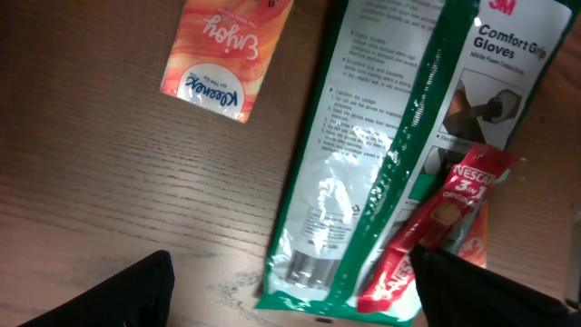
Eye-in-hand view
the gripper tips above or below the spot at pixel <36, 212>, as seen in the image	below
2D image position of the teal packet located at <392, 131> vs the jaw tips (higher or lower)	higher
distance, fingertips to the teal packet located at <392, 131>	0.12 m
